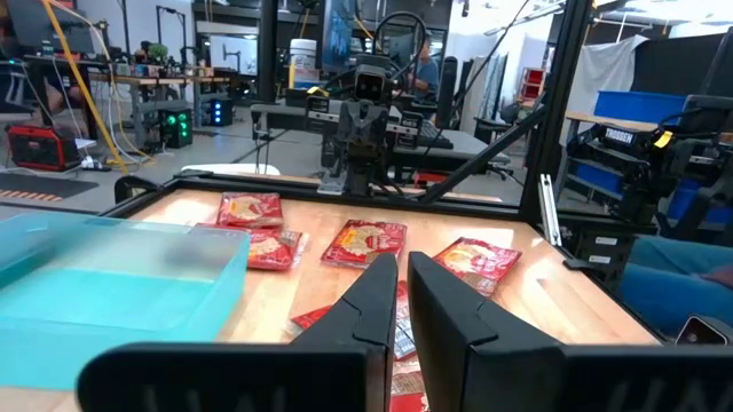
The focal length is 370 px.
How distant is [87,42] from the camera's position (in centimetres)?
374.2

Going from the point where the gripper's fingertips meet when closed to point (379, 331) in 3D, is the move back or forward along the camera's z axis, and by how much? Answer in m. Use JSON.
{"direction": "back", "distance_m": 0.047}

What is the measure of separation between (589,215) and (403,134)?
47.3 cm

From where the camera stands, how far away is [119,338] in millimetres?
261

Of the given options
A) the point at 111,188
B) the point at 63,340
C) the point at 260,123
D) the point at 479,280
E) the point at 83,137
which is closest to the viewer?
the point at 63,340

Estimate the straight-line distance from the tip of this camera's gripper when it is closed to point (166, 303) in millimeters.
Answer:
369

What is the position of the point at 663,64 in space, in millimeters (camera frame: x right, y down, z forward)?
(2339, -1155, 2914)

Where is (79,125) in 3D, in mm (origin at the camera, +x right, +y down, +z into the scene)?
(-2973, -868, 3762)

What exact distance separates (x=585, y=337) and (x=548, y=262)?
19.7cm

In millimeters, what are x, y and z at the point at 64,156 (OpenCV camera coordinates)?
(-2833, -499, 3409)

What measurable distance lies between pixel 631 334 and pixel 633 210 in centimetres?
43.3

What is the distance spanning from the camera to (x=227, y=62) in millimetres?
4879

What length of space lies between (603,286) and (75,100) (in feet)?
15.620

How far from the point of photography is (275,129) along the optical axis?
113.9 cm

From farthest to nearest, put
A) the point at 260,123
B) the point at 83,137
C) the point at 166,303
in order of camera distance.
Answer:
the point at 83,137
the point at 260,123
the point at 166,303

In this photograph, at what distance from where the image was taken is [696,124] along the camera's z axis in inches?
25.12

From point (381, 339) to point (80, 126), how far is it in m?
4.826

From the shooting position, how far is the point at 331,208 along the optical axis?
28.67 inches

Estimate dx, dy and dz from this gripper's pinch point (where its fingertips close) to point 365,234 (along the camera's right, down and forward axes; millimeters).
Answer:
(-16, 20, 487)

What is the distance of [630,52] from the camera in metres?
3.219

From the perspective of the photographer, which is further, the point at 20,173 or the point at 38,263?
the point at 20,173

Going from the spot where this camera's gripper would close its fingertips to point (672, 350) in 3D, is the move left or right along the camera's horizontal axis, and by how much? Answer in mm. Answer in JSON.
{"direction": "right", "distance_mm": 19}

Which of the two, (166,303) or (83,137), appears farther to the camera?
(83,137)

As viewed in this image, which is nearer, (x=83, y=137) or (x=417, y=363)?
(x=417, y=363)

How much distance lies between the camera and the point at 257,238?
53.6 cm

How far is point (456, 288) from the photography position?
0.079 metres

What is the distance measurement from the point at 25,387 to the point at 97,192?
11.173ft
